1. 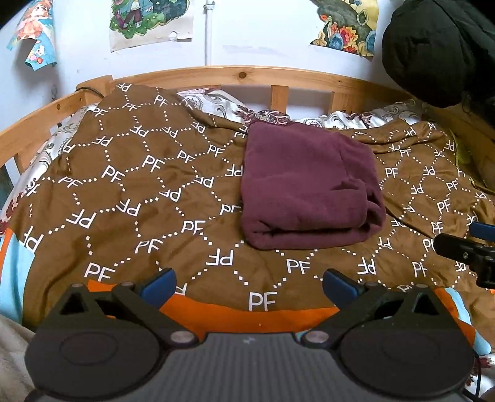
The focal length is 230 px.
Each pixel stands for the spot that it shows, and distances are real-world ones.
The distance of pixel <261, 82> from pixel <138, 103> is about 335 millimetres.
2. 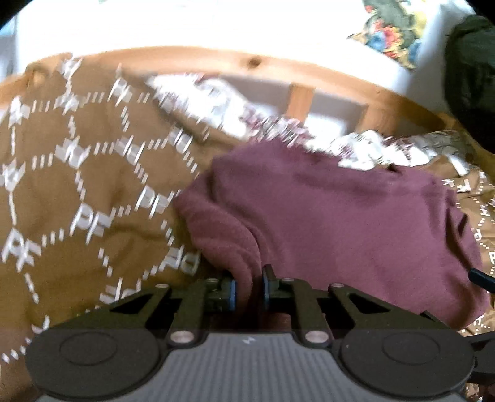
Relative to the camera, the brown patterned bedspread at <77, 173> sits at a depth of 164 millimetres.
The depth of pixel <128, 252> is 178 millimetres.
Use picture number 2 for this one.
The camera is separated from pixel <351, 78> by 386 millimetres.
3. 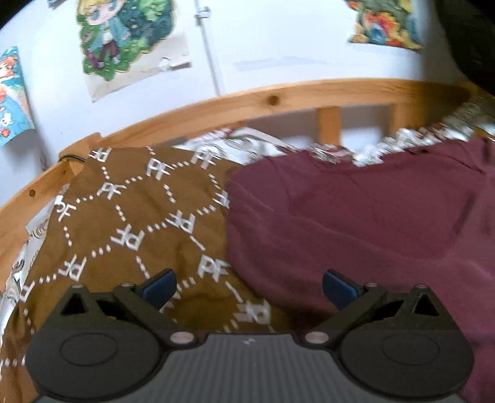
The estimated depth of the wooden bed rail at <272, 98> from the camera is 386 millimetres.
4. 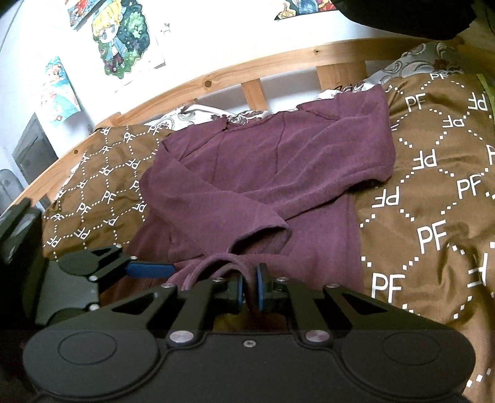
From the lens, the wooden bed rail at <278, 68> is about 464 millimetres away.
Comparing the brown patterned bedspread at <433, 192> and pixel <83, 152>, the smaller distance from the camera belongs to the brown patterned bedspread at <433, 192>.
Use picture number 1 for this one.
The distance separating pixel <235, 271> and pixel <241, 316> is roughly 60 millimetres.
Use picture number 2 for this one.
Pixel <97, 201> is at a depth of 172 millimetres.
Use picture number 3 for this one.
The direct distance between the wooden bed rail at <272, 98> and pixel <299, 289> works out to 335 millimetres.
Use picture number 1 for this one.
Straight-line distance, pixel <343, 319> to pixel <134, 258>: 245 millimetres.
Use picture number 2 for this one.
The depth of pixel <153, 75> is 339 millimetres.
